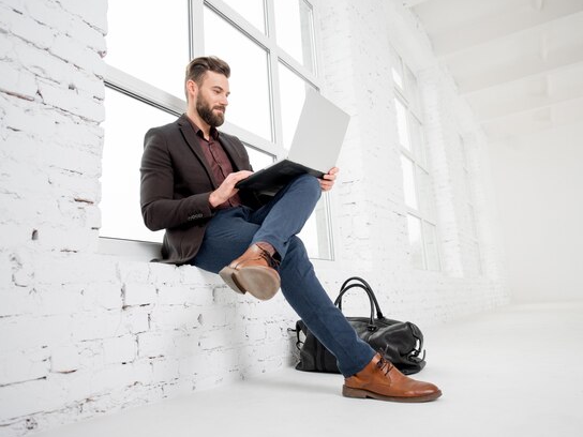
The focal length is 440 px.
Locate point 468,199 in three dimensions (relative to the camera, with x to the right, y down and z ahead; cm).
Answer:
(279, -29, 694)

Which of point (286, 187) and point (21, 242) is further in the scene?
point (286, 187)

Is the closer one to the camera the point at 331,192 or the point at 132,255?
the point at 132,255

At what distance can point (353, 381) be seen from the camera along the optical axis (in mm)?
1339

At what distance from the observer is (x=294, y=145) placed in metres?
1.35

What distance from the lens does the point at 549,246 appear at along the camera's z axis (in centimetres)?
843

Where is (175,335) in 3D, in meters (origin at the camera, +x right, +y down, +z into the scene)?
(-0.39, 0.40, 1.49)

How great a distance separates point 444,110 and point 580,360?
4.85m

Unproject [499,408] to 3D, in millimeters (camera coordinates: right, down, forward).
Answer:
(531, 485, 1123)

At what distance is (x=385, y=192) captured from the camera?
3.42 m

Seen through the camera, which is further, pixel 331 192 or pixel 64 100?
pixel 331 192

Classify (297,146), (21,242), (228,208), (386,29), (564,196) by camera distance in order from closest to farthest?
(21,242), (297,146), (228,208), (386,29), (564,196)

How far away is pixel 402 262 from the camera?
352 centimetres

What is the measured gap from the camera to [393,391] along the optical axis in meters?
1.27

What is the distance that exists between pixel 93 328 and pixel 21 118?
593mm

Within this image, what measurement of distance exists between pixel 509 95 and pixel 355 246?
226 inches

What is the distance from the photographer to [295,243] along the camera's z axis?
1438 millimetres

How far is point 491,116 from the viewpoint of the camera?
7.95 m

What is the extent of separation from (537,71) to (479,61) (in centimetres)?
86

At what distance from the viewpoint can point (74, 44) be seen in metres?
1.32

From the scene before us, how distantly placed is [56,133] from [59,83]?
0.15m

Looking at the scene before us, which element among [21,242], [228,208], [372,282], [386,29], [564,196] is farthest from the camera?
[564,196]

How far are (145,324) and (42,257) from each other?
0.39 m
